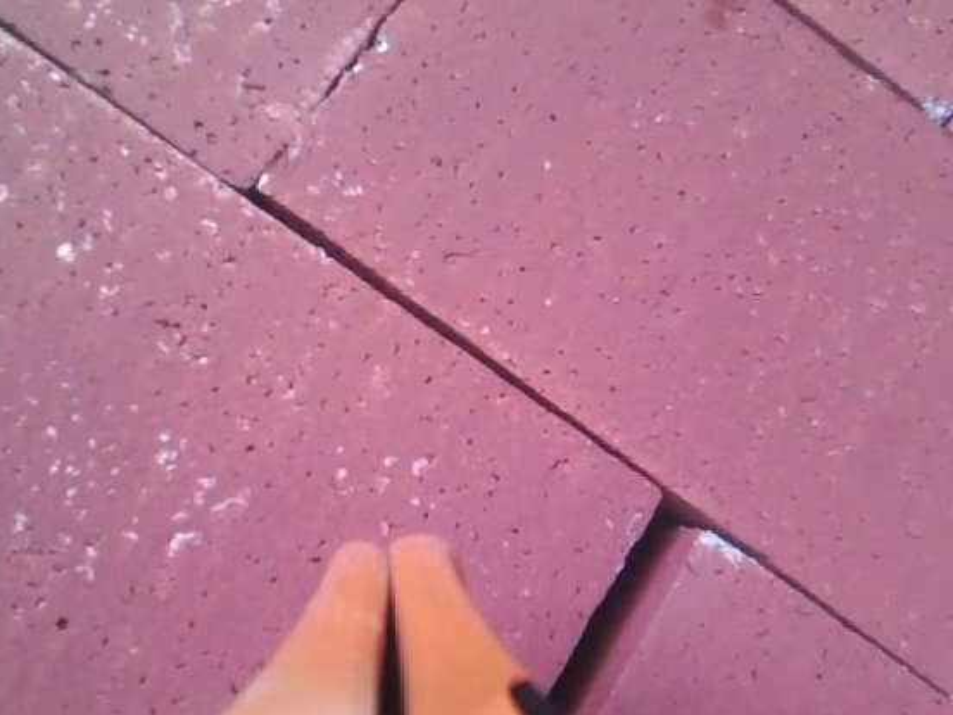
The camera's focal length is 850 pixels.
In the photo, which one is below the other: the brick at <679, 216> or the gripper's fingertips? the gripper's fingertips
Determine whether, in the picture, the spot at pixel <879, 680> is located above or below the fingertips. below
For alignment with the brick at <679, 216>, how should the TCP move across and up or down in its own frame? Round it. 7 cm to the right, 4 cm up
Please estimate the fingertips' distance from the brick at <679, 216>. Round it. approx. 13 cm
